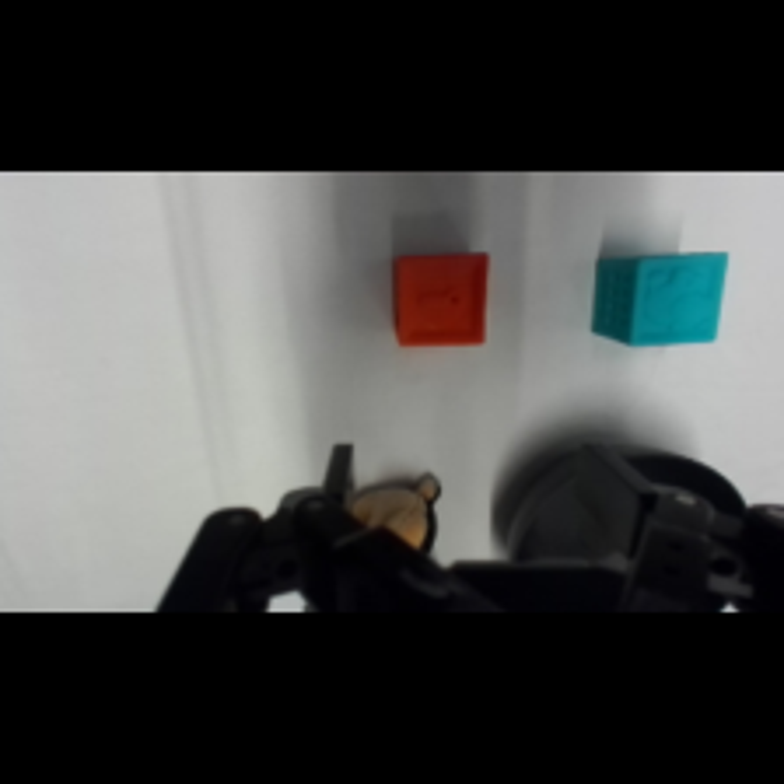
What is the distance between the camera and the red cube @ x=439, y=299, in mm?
268 mm.

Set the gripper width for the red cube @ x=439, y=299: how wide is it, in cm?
5.5 cm.

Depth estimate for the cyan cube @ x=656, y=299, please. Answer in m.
0.269 m.

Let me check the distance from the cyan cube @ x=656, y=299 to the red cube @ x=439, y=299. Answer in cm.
13.8 cm.

